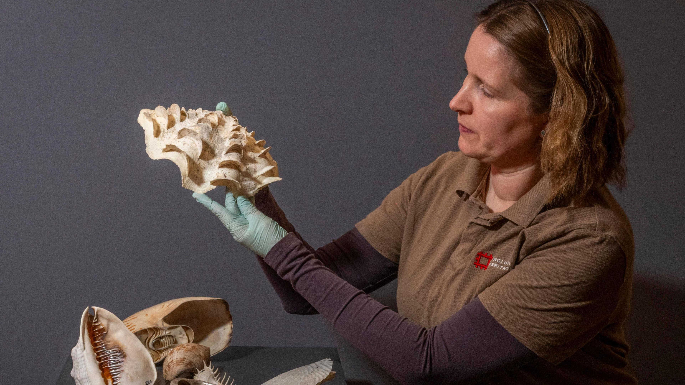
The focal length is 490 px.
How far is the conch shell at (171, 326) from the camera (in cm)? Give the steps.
Opposite edges: (123, 322), (228, 306)
Actual span ~ 28.9 cm
Span in the image = sqrt((228 - 123)**2 + (322 - 306)**2) = 106 px
Distance from the camera = focal length * actual span / span in the image = 490 * 28.9 / 106 = 133.6 cm
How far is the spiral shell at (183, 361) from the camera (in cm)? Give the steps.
Opposite edges: (163, 362), (210, 362)
Actual span ~ 11.1 cm
Span in the image = 210 - 163 = 47 px
Distance from the camera = focal length * actual span / span in the image = 490 * 11.1 / 47 = 115.7 cm
